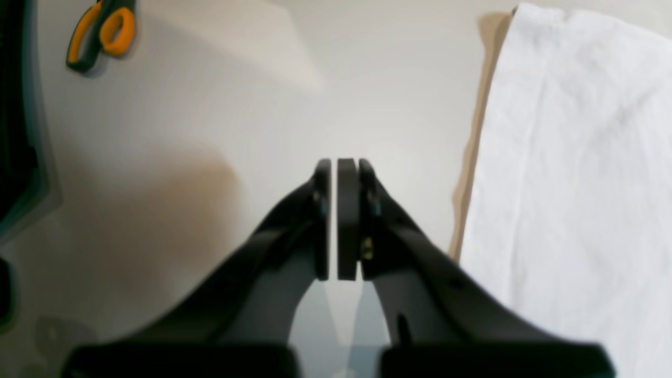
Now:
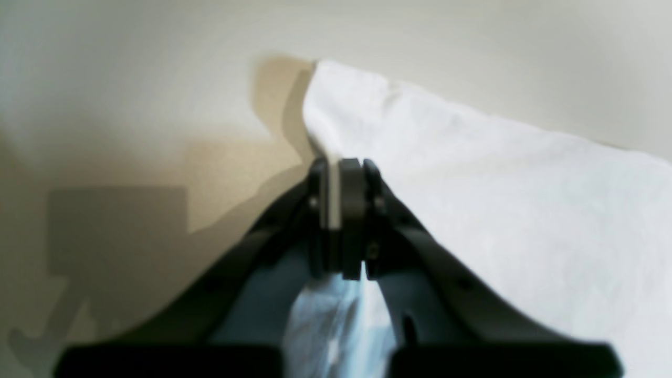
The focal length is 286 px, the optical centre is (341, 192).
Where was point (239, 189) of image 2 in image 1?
[464, 85]
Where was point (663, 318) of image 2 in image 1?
out of view
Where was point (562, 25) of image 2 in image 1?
out of view
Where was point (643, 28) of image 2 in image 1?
out of view
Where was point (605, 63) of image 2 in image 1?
out of view
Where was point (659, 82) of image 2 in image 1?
out of view
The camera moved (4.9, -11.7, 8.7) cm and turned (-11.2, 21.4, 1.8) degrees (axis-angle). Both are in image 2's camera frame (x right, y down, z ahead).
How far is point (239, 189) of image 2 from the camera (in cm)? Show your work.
Match in image 1: (464, 85)
Lens distortion: small
Corrected for the turn = (464, 85) rotated by (11.2, -21.4, -1.8) degrees = (352, 25)
Shift in y = 25 − 189 = -164 px
Pixels from centre = 25 − 192 = -167 px
Depth = (focal length × move down − pixels from centre × move ahead) ÷ shift = (286 × (-11.7) − (-167) × 8.7) ÷ (-164) = (-3346.2 − (-1452.9)) ÷ (-164) = -1893.3 ÷ (-164) = 11.5 cm
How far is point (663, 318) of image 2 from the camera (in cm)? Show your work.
Match in image 1: out of view, so can't triangulate
Estimated depth ≈ 13.6 cm
